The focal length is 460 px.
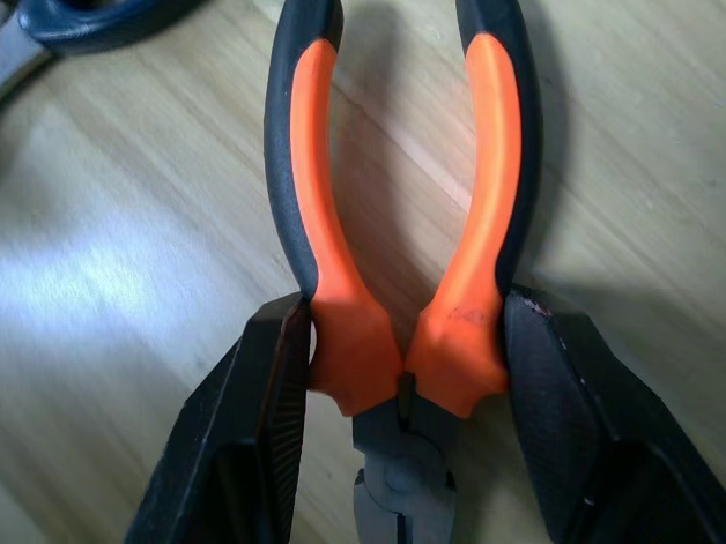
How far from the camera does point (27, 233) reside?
124 millimetres

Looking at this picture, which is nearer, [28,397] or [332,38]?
[332,38]

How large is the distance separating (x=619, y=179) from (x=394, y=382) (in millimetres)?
70

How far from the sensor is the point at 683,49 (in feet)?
0.347

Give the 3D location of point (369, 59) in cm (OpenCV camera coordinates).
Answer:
(0.2, -5.3, 11.3)

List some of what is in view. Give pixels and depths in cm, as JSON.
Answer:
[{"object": "pliers", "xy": [347, 328], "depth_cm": 9.1}]

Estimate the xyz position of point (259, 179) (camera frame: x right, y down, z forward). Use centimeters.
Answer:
(-2.6, -2.4, 11.6)

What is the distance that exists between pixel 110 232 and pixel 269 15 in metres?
0.071

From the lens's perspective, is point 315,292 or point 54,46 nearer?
point 315,292

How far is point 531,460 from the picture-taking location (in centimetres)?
7.8

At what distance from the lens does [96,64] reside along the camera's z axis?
0.401 feet

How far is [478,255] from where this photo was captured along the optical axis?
0.293ft

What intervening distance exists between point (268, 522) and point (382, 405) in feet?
0.110

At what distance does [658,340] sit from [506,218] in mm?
48

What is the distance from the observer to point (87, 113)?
122 millimetres

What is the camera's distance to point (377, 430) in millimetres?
92

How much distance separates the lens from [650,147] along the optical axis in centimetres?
10.5

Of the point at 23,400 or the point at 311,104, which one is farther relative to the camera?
the point at 23,400
